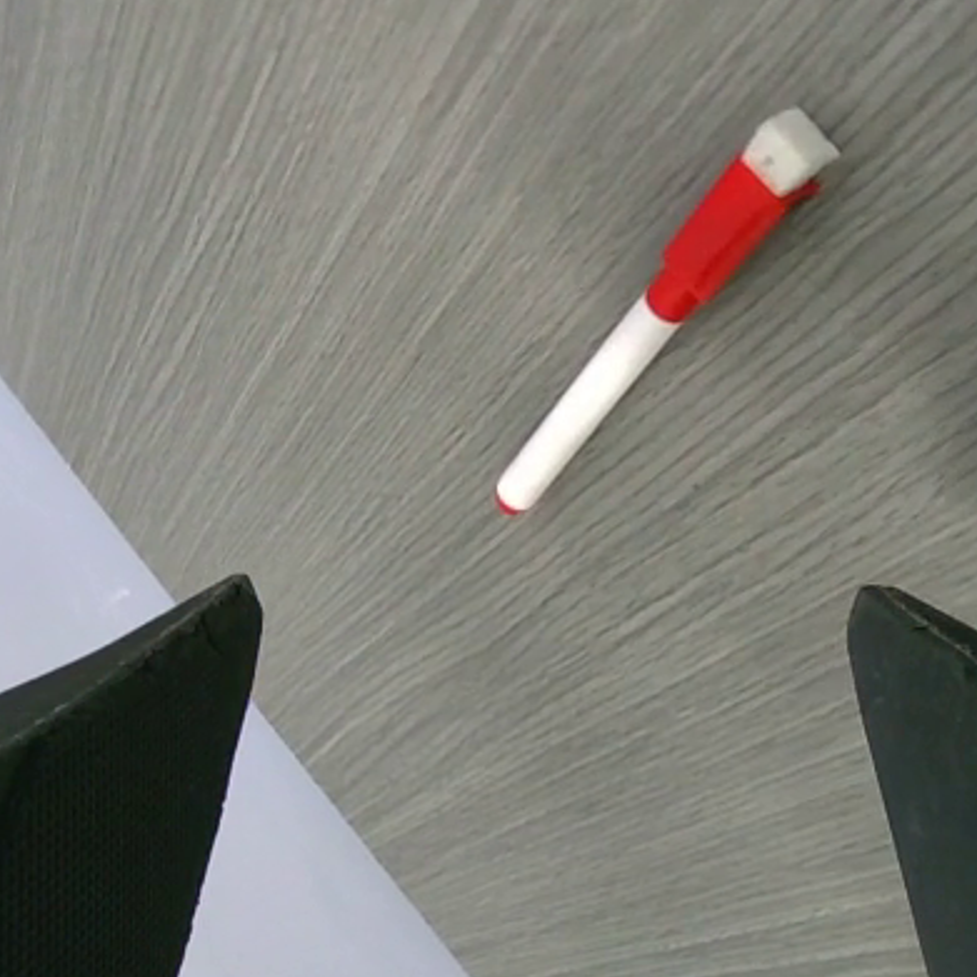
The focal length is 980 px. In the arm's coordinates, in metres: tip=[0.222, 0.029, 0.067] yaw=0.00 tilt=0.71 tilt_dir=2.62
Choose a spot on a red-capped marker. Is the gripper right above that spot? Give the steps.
Red-capped marker: at (660, 316)
Spot straight below the gripper: (740, 444)
Error right in the image ≈ -0.012 m
Error up in the image ≈ 0.026 m
Image right, in the arm's axes = (cos(yaw), sin(yaw)) = (cos(0.00), sin(0.00)) = (1.000, 0.000)
Image up, in the arm's axes = (-sin(yaw), cos(yaw)) = (0.000, 1.000)
Move = error right × image right + error up × image up = -0.012 × (1.000, 0.000) + 0.026 × (0.000, 1.000) = (-0.012, 0.026) m
Target = tip + move = (0.222, 0.029) + (-0.012, 0.026) = (0.210, 0.055) m
Distance to move = √((-0.012)² + 0.026²) = 0.029 m
Lined up (within 0.02 m)? 0.029 ≥ 0.02, so no
